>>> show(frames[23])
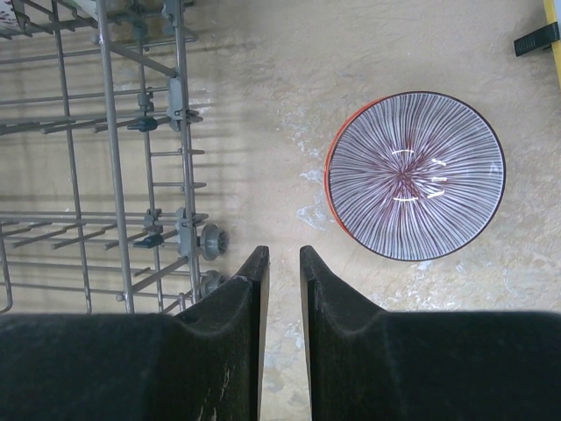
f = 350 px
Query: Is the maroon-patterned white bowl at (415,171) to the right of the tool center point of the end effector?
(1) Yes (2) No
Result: 1
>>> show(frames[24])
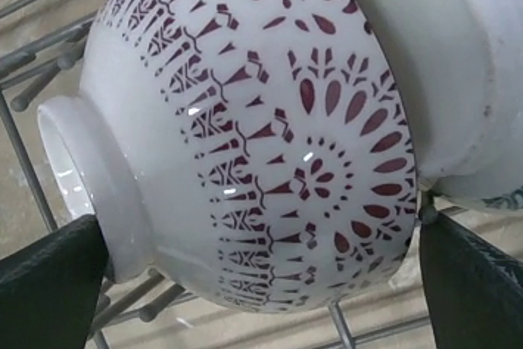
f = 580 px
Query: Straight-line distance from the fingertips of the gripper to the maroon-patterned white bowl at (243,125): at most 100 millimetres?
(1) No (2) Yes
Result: 2
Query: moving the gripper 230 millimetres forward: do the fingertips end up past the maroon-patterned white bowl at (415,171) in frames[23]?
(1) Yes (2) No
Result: 1
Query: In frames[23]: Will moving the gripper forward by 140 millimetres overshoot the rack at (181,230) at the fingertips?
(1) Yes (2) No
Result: 1
